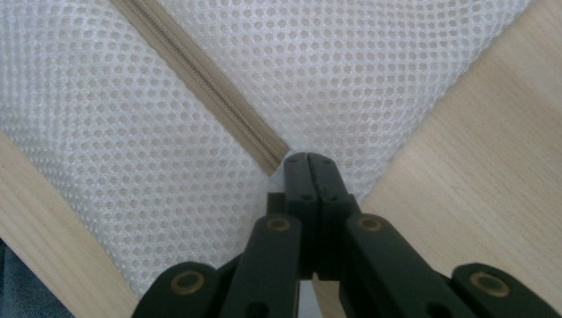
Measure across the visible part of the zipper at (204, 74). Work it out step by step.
Actual size ≈ 1.4 cm
Edge pixels: (190, 88), (215, 65)
Apparent size = √((215 − 190)² + (88 − 65)²) = 34 px
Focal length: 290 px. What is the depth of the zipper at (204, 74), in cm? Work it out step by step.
Distance = focal length × actual size / apparent size = 290 × 1.4 / 34 = 11.9 cm
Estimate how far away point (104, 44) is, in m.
0.111
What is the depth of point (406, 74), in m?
0.111
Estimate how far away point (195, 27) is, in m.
0.112
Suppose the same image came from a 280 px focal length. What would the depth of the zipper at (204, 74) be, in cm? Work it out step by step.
Distance = focal length × actual size / apparent size = 280 × 1.4 / 34 = 11.5 cm
